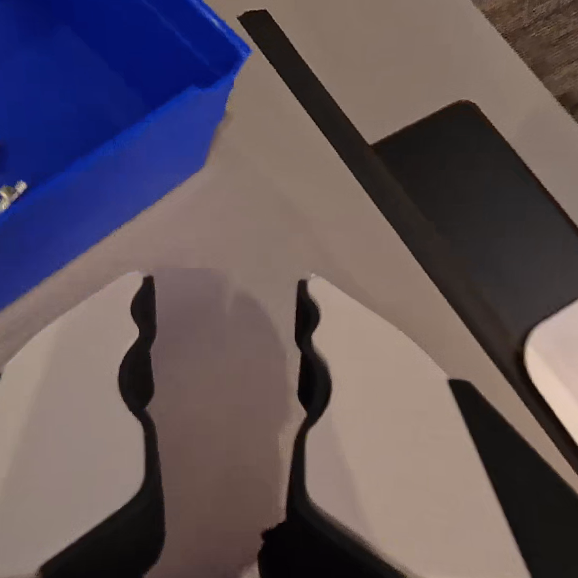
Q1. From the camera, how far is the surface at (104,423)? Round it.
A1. About 8 cm from the camera.

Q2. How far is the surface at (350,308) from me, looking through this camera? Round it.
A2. 11 cm, roughly.

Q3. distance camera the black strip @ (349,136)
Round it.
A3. The depth is 38 cm.

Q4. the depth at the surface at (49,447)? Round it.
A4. It's about 7 cm away.

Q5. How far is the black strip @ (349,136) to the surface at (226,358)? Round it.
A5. It's about 18 cm.

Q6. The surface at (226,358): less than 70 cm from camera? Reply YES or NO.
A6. YES

